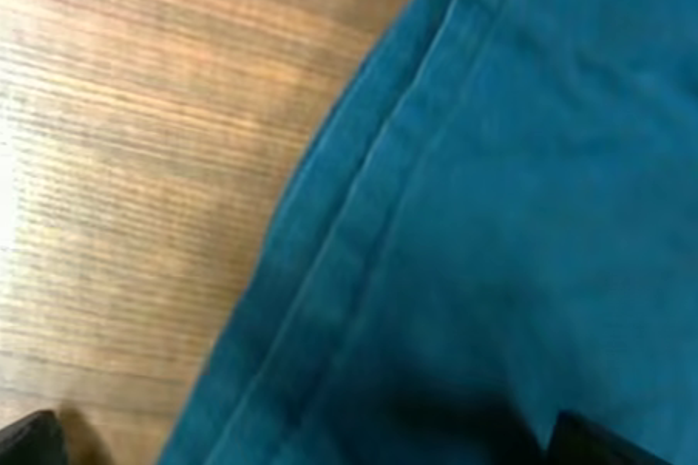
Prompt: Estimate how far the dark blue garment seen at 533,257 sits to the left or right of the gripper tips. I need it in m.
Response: right by 0.054 m

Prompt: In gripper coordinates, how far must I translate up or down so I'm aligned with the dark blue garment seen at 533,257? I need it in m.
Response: up by 0.020 m

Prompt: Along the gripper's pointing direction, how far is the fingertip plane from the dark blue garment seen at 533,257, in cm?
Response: 3.7 cm

